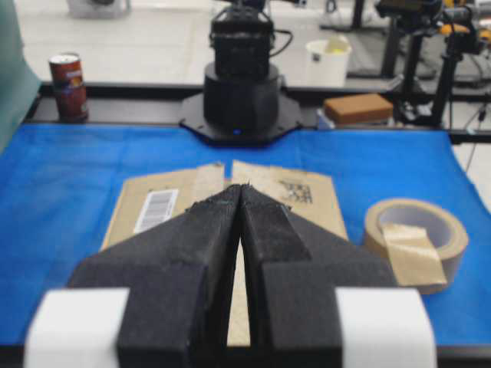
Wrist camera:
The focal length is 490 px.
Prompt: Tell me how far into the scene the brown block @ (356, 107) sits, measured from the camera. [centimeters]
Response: 81.3 centimeters

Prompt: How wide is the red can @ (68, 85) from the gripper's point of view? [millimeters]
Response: 52 millimeters

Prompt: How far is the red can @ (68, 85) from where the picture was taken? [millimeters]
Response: 808 millimeters

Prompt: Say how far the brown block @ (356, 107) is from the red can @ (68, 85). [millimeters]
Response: 479 millimeters

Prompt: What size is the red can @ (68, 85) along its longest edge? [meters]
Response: 0.116 meters

